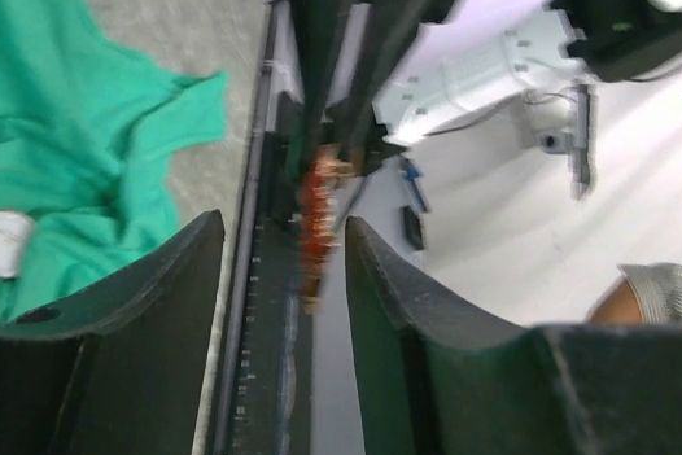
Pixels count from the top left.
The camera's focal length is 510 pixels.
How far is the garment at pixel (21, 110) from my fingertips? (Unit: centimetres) 25.0
